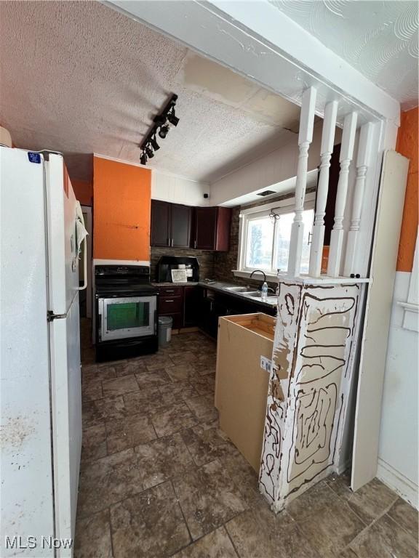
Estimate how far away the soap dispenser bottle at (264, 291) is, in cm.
297.5
